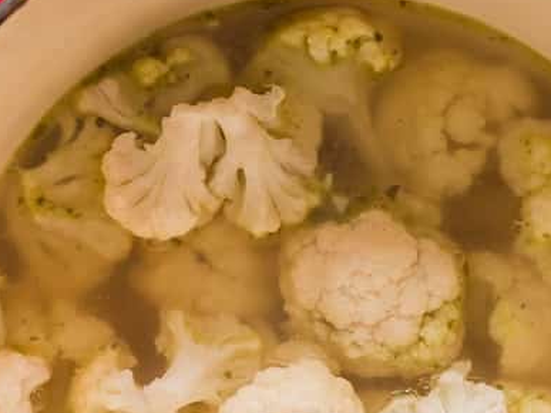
the white cauliflower at (217, 170) length: 2 inches
